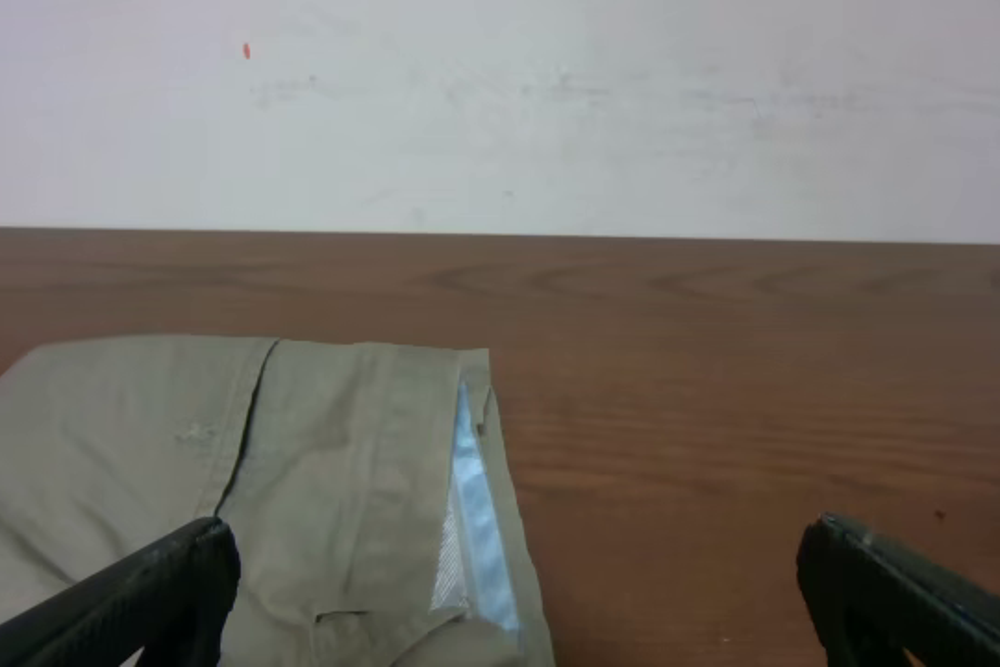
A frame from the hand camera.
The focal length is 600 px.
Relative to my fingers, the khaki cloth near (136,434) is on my left.
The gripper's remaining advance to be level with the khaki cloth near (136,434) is 17.3 cm.
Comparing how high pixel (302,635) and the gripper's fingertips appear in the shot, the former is lower.
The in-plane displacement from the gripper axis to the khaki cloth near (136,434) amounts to 19.1 cm to the left and 10.3 cm down.
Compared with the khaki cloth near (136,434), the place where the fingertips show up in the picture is lower.
